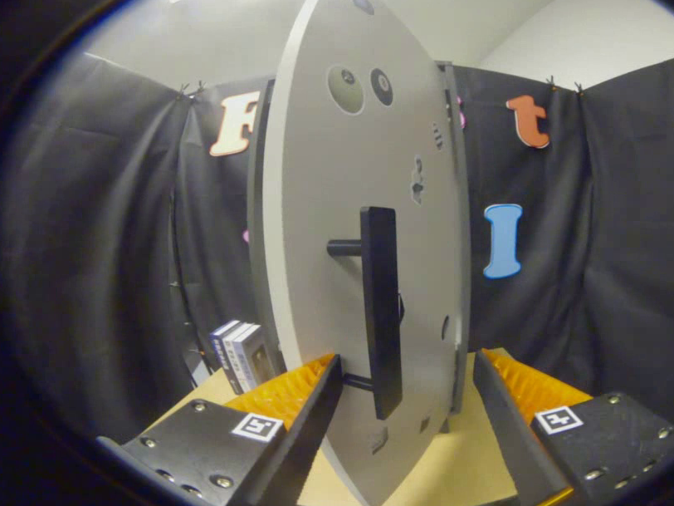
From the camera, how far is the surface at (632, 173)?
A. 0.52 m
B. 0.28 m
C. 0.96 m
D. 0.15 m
A. 0.52 m
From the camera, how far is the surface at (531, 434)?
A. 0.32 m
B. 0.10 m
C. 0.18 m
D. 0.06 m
D. 0.06 m
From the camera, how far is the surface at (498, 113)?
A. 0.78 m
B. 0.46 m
A. 0.78 m
